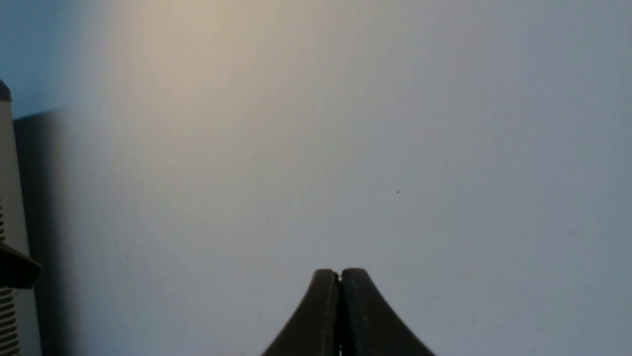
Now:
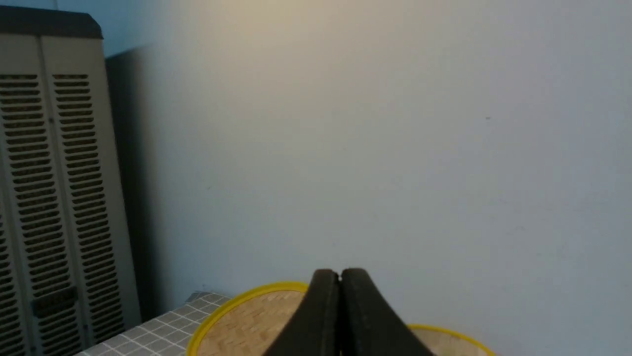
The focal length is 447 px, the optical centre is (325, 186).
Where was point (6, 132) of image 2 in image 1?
out of view
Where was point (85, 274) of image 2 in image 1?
out of view
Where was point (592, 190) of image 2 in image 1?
[488, 272]
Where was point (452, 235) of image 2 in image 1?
hidden
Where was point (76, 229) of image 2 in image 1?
out of view
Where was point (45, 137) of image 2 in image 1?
out of view
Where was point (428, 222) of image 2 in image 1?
hidden
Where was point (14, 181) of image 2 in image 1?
out of view
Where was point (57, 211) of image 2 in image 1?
out of view
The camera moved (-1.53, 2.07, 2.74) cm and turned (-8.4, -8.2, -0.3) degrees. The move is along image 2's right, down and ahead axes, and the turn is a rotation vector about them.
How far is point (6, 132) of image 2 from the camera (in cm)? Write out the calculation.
In image 1: out of view, so can't triangulate
Depth ≈ 74.2 cm
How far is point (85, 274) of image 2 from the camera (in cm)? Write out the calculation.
In image 1: out of view, so can't triangulate
Depth ≈ 86.7 cm
